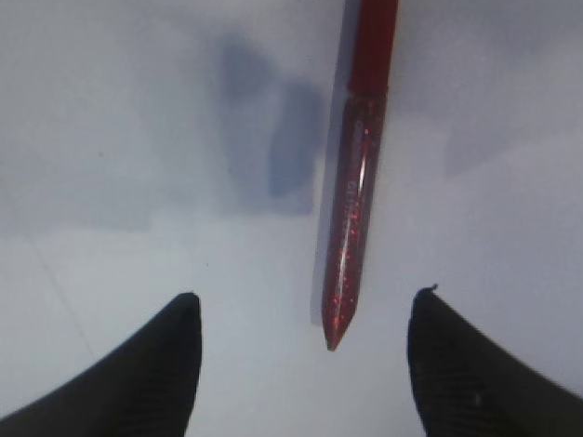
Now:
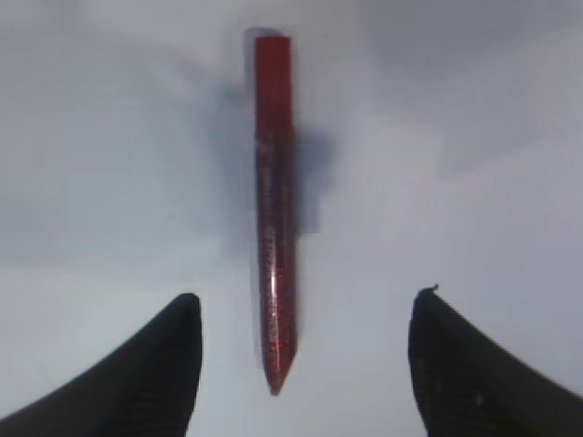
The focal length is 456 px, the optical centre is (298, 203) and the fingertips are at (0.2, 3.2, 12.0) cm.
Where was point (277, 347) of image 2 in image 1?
[339, 303]
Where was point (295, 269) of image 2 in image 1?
[367, 228]
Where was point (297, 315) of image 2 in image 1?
[360, 273]
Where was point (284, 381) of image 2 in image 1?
[341, 337]
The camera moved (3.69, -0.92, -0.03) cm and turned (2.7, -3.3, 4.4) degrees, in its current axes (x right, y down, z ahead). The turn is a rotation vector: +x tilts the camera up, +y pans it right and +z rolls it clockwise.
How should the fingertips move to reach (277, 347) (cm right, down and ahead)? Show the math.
Same point in image 1: (339, 303)
Lens distortion: small
With the camera's turn undone = (339, 303) rotated by (-2.7, 3.3, -4.4) degrees = (375, 322)
Shift in x = 375 - 277 = 98 px
Pixels from centre = 375 - 298 = 77 px
Depth = (focal length * move right - pixels from centre * move ahead) / shift = (456 * 3.69 - 77 * (-0.03)) / 98 = (1682.64 - (-2.31)) / 98 = 1684.95 / 98 = 17.2 cm
Right of the camera = (x - centre x) * depth / focal length = (277 - 298) * 17.2 / 456 = -0.8 cm
Down from the camera = (y - centre y) * depth / focal length = (347 - 203) * 17.2 / 456 = 5.4 cm
Offset = (right, down, depth) - fingertips = (-0.8, 5.4, 17.2) - (0.2, 3.2, 12.0) = (-1.0, 2.2, 5.2) cm
Is that point where the fingertips would close? no
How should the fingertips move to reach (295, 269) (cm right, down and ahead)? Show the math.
Same point in image 1: (367, 228)
Lens distortion: small
With the camera's turn undone = (367, 228) rotated by (-2.7, 3.3, -4.4) degrees = (397, 244)
Shift in x = 397 - 295 = 102 px
Pixels from centre = 397 - 298 = 99 px
Depth = (focal length * move right - pixels from centre * move ahead) / shift = (456 * 3.69 - 99 * (-0.03)) / 102 = (1682.64 - (-2.97)) / 102 = 1685.61 / 102 = 16.5 cm
Right of the camera = (x - centre x) * depth / focal length = (295 - 298) * 16.5 / 456 = -0.1 cm
Down from the camera = (y - centre y) * depth / focal length = (269 - 203) * 16.5 / 456 = 2.4 cm
Offset = (right, down, depth) - fingertips = (-0.1, 2.4, 16.5) - (0.2, 3.2, 12.0) = (-0.3, -0.8, 4.5) cm
Is that point where the fingertips would close? no
